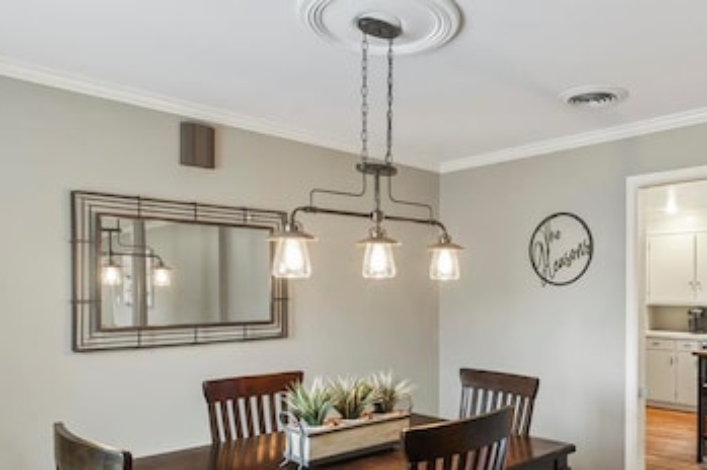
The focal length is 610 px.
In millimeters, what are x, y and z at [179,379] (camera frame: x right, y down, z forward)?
(-948, 818, 3500)

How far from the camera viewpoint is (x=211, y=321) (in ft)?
12.0

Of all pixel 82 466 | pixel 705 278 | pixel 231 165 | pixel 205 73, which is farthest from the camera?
pixel 705 278

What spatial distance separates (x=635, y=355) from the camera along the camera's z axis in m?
3.49

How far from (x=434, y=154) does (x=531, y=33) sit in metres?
2.18

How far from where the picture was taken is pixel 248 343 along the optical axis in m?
3.78

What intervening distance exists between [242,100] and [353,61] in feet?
2.97

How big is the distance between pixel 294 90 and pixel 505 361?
2.37 meters

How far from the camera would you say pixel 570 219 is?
394cm

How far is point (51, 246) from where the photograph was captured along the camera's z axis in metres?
3.18

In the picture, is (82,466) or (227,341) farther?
(227,341)

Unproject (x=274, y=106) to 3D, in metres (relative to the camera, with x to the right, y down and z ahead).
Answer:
(-0.42, -0.70, 3.62)

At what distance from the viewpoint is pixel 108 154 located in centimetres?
338

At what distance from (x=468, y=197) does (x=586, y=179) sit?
1010 mm

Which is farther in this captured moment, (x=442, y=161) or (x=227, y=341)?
(x=442, y=161)

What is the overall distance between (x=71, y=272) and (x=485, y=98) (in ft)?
7.40

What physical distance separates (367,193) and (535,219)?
1224 mm

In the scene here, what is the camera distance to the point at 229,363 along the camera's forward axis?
370 cm

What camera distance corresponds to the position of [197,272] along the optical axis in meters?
3.60

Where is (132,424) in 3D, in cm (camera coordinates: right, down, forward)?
(-114, 101, 333)

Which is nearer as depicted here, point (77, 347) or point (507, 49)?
point (507, 49)

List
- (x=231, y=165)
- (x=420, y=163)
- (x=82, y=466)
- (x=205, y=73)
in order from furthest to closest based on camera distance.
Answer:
(x=420, y=163), (x=231, y=165), (x=205, y=73), (x=82, y=466)

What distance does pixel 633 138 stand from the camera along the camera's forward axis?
11.9 feet
